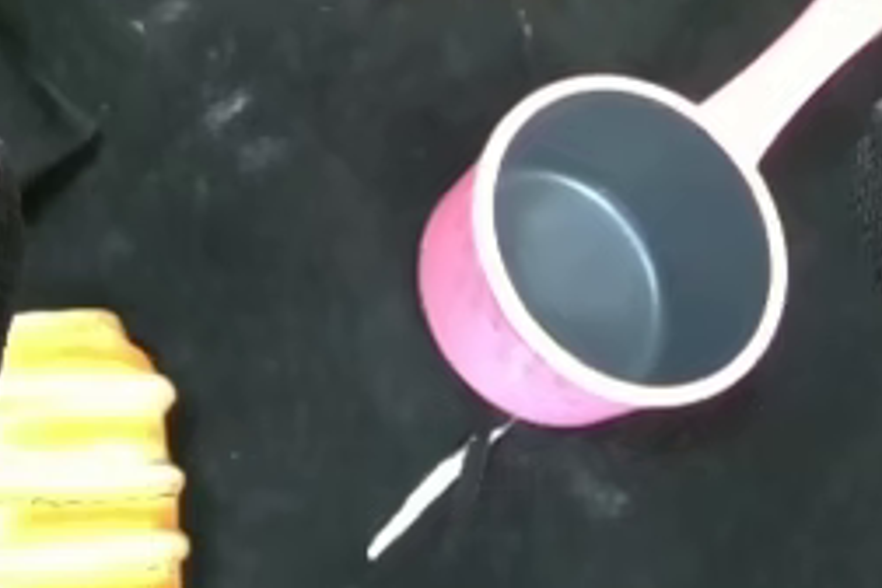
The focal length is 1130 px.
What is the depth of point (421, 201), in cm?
33.0
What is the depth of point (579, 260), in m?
0.335
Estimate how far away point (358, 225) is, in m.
0.322
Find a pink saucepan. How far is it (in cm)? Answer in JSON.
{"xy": [603, 246], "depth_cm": 33.9}
